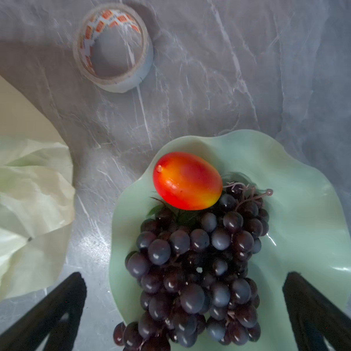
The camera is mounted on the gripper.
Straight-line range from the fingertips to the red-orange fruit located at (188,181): 0.08 metres.
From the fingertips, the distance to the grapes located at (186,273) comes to 0.09 metres.
